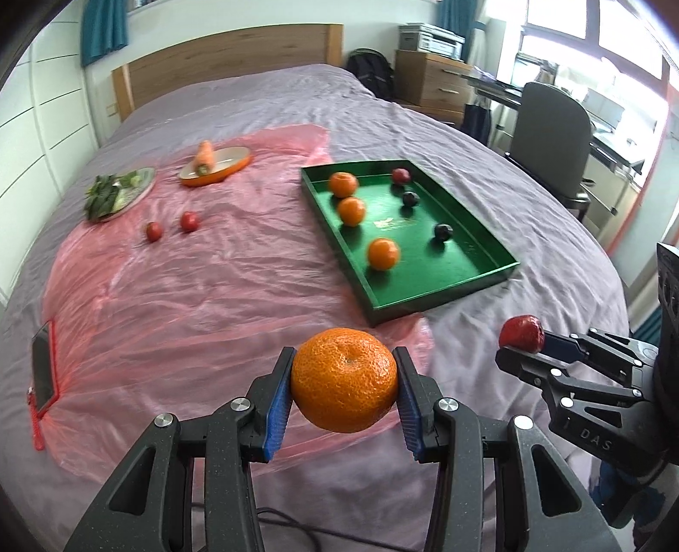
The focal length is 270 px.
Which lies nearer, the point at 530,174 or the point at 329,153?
the point at 329,153

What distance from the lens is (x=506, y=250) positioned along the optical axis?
310mm

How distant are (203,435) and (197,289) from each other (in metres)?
0.25

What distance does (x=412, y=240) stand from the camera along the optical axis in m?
0.35

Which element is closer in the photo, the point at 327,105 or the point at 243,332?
the point at 243,332

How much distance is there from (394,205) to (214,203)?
0.969 feet

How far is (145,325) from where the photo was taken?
0.24m

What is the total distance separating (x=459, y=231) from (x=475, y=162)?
1.076 ft

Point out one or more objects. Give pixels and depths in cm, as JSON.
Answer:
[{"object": "green tray", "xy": [444, 291], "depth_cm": 26.3}, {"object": "dimpled round mandarin", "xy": [344, 380], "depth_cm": 8.9}]

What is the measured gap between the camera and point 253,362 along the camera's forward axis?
8.94 inches

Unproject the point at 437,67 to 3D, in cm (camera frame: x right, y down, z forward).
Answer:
(65.9, -143.0, 129.5)

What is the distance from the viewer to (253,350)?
235mm

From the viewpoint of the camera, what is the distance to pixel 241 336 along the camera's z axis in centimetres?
24.3

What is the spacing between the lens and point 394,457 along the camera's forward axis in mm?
177

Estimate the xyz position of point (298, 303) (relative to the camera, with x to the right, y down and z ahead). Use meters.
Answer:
(-0.043, 0.028, 0.273)

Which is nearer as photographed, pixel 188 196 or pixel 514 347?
pixel 514 347

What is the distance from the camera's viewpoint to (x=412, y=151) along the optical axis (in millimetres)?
572

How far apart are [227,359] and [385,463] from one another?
0.557 feet
